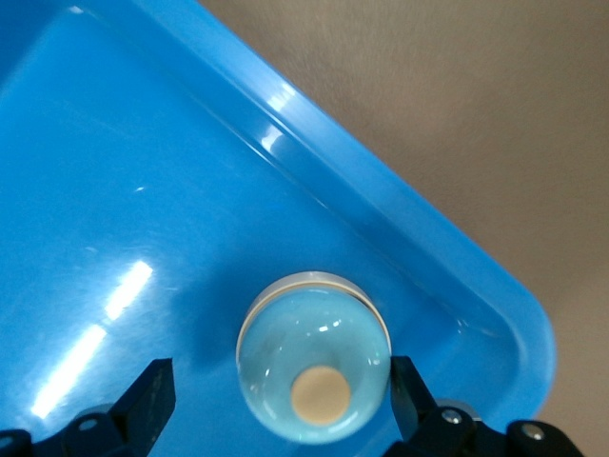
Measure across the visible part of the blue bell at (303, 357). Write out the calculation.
Physical size ≈ 5.7 cm
Endpoints: (237, 357), (389, 357)
Size in pixels = 389 - 237 = 152 px
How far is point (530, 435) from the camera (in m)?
0.094
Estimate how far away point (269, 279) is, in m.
0.159
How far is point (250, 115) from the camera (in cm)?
13.3
